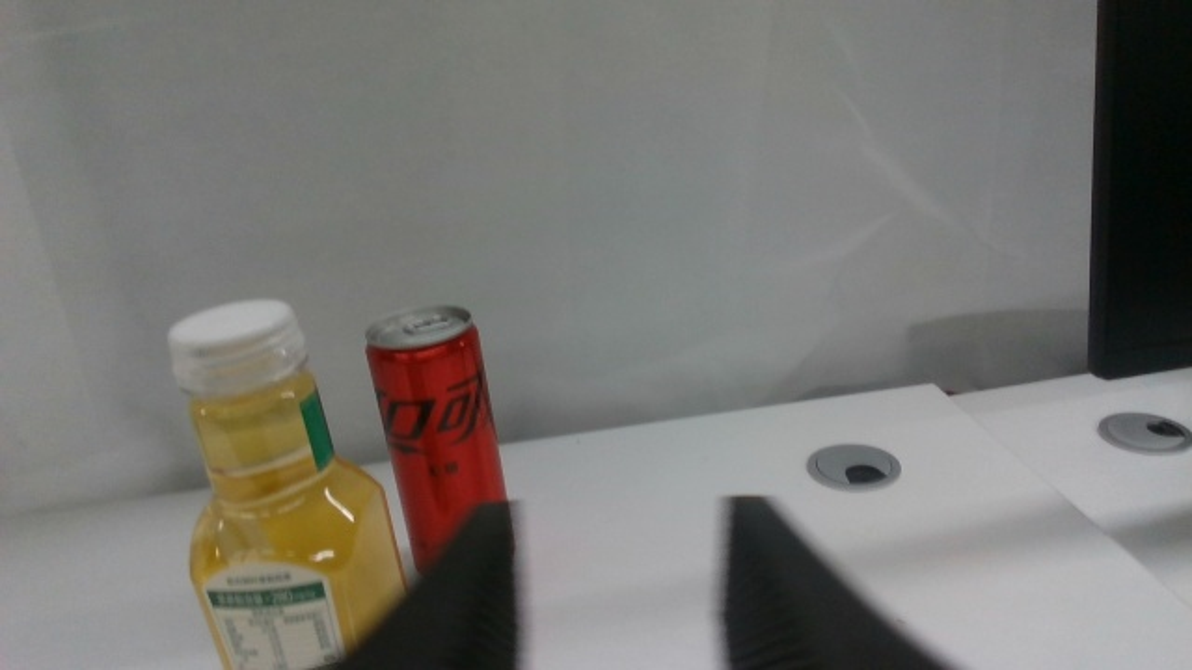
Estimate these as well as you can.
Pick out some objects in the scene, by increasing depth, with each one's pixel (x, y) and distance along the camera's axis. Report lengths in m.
1. yellow juice bottle: [295, 561]; 0.279 m
2. red soda can: [425, 365]; 0.409 m
3. black monitor: [1140, 280]; 0.423 m

